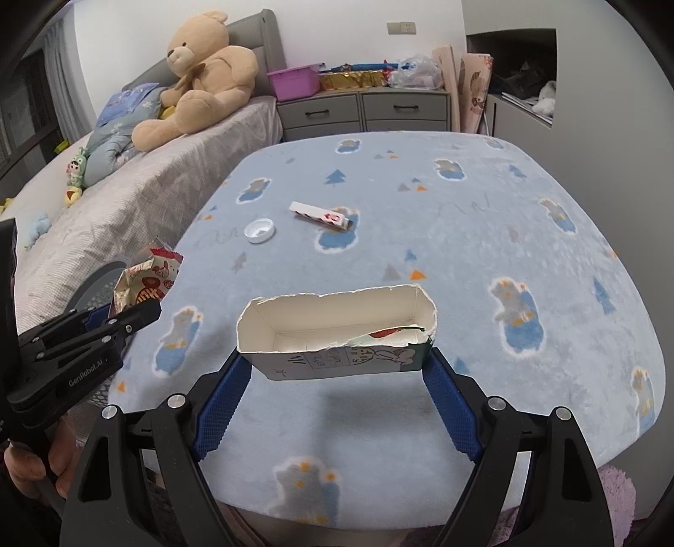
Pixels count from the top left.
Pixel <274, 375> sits 121 mm from the camera.
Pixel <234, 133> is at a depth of 875 mm.
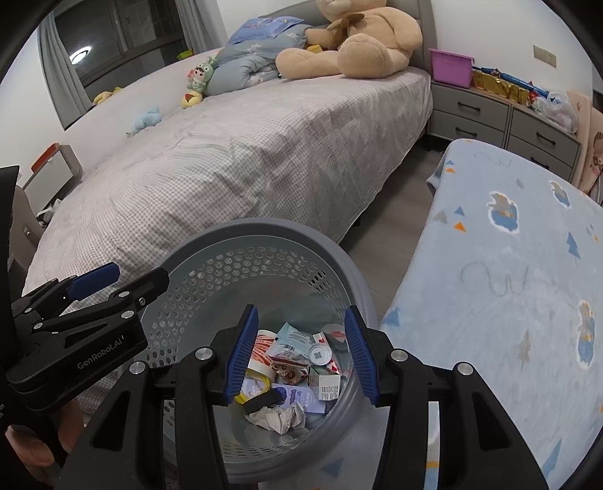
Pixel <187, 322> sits 289 mm from the camera.
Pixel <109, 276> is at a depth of 151 mm.
